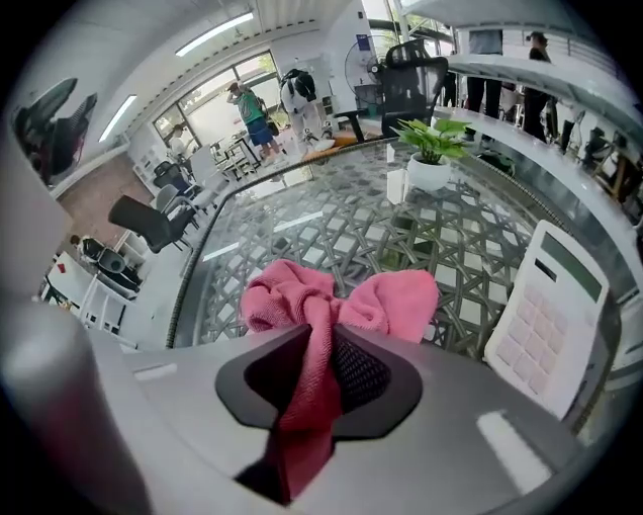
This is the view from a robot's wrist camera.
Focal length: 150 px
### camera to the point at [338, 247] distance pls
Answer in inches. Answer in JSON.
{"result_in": 7.2}

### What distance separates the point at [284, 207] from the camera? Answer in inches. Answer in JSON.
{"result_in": 10.6}

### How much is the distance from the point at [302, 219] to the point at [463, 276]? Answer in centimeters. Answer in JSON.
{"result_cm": 22.3}

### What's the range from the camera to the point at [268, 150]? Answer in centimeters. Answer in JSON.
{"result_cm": 265.9}

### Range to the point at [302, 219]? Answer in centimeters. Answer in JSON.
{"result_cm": 23.5}

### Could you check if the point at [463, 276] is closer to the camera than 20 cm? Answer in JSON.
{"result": true}

